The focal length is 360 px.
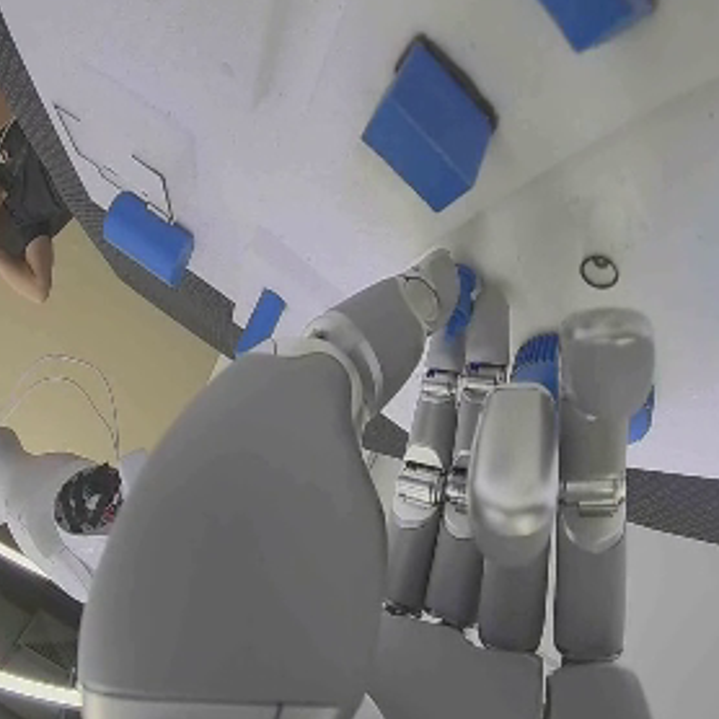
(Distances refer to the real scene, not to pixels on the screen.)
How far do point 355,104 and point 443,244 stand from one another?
0.163 ft

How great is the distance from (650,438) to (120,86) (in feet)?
0.89

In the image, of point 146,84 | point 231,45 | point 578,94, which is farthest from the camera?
point 146,84

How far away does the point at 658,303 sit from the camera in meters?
0.08

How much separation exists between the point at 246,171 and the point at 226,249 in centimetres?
9.1

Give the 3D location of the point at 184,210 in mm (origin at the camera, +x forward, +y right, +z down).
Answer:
(199, -108, -76)

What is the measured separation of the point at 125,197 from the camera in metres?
0.20

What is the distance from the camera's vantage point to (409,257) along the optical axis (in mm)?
130

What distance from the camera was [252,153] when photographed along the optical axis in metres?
0.13

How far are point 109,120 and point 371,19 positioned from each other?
0.13 m

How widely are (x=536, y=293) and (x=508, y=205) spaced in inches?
1.27

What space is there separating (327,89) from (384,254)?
0.06 m

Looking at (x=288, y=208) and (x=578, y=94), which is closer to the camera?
(x=578, y=94)

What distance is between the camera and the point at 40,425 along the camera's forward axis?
115.6 cm

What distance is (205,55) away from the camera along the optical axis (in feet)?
0.29

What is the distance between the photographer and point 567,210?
0.267 feet

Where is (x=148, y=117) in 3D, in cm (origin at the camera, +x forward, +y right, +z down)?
(12.5, -8.9, -8.6)

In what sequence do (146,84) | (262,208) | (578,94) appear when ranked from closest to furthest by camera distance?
1. (578,94)
2. (146,84)
3. (262,208)

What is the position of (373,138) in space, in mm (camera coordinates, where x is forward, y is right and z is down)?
(67, 3, -36)

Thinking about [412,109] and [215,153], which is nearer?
[412,109]

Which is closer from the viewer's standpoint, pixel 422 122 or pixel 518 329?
pixel 422 122

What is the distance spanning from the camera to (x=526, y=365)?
0.13 meters

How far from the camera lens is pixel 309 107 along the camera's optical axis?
0.09 metres
